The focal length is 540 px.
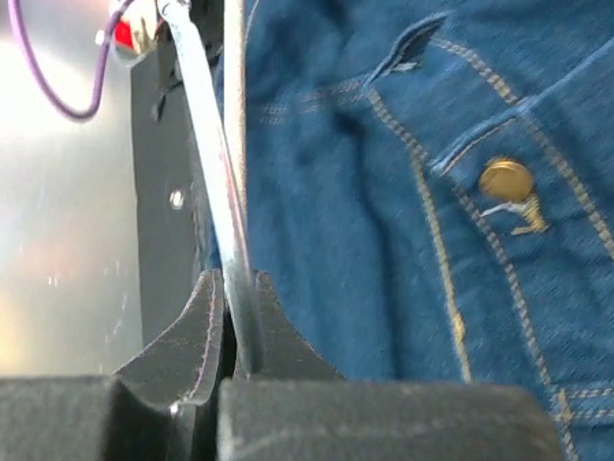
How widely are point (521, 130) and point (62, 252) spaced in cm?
39.5

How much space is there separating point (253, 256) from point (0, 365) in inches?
13.15

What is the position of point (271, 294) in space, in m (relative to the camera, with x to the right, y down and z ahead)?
(-0.008, 0.015, 0.124)

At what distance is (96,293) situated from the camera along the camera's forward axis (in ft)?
1.340

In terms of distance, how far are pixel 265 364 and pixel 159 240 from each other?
11.90 inches

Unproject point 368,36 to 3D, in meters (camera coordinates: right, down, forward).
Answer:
(0.028, -0.088, 0.242)

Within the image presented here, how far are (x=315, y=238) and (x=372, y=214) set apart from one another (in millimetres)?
39

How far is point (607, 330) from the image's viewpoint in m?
0.180

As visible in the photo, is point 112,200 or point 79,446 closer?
point 79,446

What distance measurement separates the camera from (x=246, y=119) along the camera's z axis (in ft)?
1.060

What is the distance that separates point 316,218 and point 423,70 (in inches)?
4.39

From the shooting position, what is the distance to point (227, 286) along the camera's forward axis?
5.00 inches

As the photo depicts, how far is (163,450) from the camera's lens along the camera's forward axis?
0.049 m

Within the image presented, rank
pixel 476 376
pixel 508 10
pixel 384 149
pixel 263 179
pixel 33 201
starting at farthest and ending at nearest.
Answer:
1. pixel 33 201
2. pixel 263 179
3. pixel 384 149
4. pixel 476 376
5. pixel 508 10

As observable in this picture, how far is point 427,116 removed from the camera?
195 mm

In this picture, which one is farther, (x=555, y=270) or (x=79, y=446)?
(x=555, y=270)

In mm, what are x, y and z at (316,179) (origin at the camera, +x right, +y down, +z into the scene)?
(5, -27, 291)

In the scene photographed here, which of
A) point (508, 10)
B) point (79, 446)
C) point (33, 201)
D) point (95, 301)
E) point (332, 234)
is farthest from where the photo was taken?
point (33, 201)

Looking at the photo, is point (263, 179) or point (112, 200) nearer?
point (263, 179)

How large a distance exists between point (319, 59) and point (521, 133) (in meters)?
0.143

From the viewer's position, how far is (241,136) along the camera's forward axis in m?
0.150

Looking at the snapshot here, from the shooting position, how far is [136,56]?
16.91 inches

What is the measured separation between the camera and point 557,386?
0.184 metres
